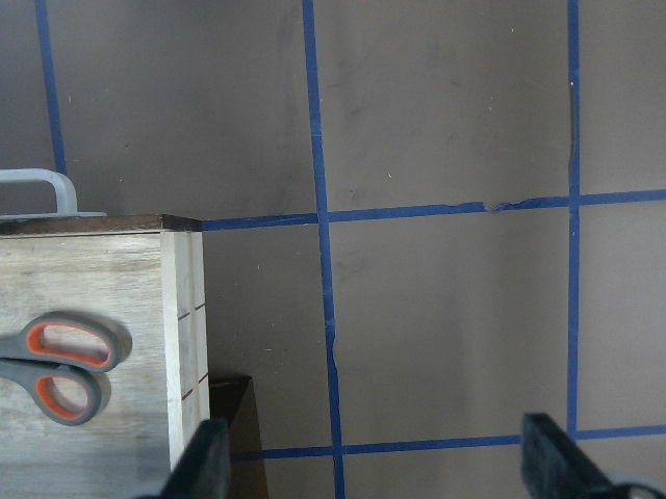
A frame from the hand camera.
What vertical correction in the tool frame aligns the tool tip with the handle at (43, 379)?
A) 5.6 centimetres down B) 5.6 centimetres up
A) 5.6 centimetres down
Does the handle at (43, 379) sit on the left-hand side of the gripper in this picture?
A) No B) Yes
B) Yes
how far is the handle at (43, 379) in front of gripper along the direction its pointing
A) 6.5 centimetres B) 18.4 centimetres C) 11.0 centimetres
B) 18.4 centimetres
